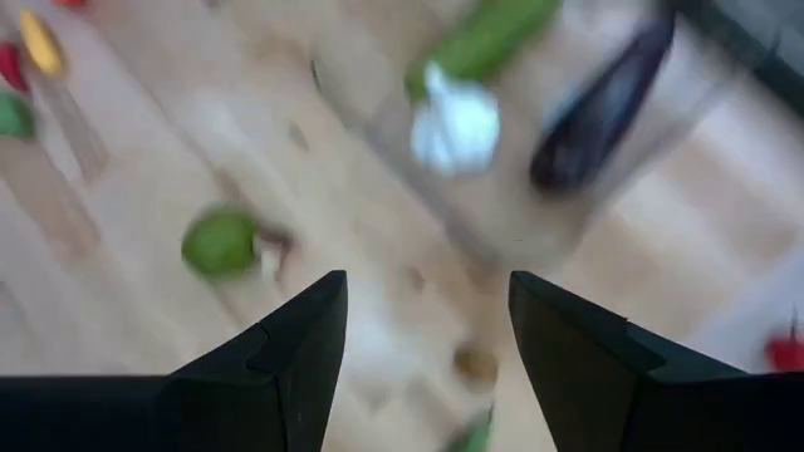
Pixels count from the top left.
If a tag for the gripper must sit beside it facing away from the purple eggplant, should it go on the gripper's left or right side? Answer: left
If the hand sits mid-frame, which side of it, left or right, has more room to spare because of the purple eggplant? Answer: left
